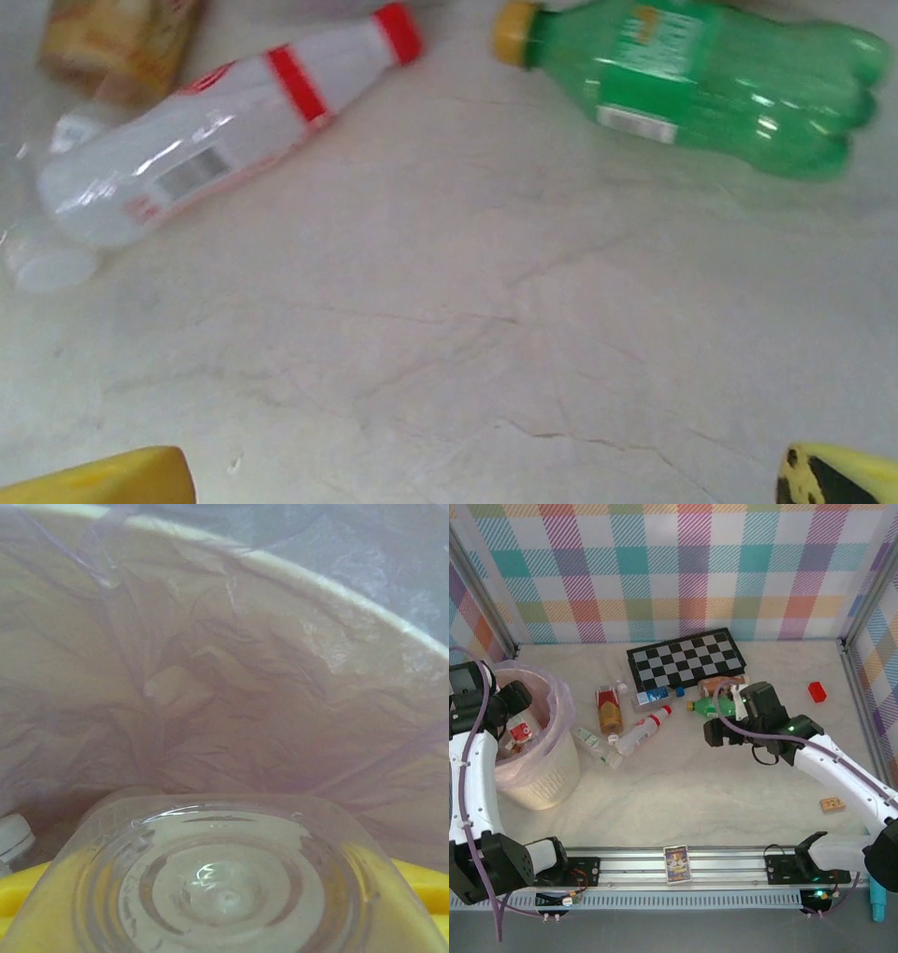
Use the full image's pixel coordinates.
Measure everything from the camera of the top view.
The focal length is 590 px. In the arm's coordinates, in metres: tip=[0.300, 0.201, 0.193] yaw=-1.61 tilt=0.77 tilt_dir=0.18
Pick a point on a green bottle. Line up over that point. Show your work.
Green bottle: at (706, 73)
Going straight down, the gripper lands at: (567, 446)
Offset right in the picture ≈ 0.068 m
Offset up in the picture ≈ 0.141 m
Picture right, in the arm's axes = (cos(yaw), sin(yaw)) = (cos(-1.61), sin(-1.61)) = (-0.039, -0.999)
Picture up, in the arm's axes = (-sin(yaw), cos(yaw)) = (0.999, -0.039)
Move = offset right × picture right + offset up × picture up = 0.068 × (-0.039, -0.999) + 0.141 × (0.999, -0.039) = (0.138, -0.073) m
Target = tip + move = (0.300, 0.201) + (0.138, -0.073) = (0.438, 0.128) m
Length of the move = √(0.138² + (-0.073)²) = 0.156 m
Lined up already (within 0.02 m)? 0.156 ≥ 0.02, so no
